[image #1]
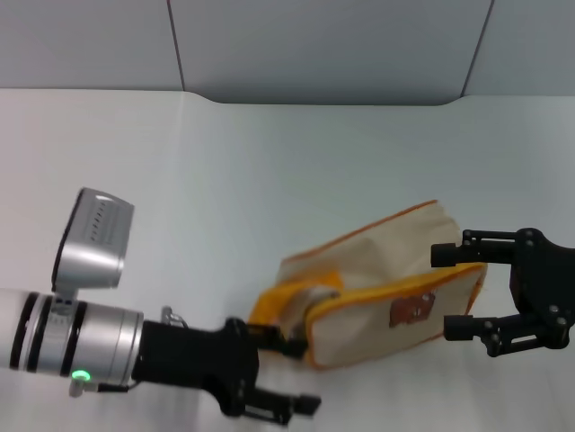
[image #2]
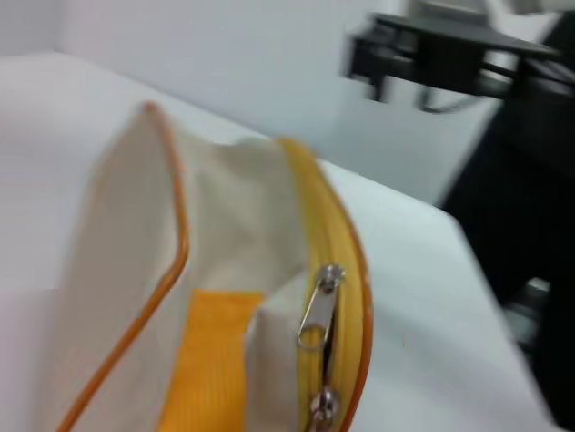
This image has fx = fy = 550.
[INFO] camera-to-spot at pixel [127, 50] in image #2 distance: 0.770 m
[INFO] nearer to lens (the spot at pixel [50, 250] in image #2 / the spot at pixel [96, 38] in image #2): The spot at pixel [50, 250] in image #2
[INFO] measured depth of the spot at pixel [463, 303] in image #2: 0.530 m
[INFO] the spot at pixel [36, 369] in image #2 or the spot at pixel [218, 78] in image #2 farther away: The spot at pixel [218, 78] in image #2
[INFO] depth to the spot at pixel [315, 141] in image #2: 0.803 m
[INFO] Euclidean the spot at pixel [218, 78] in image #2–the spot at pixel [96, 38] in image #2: 0.176 m
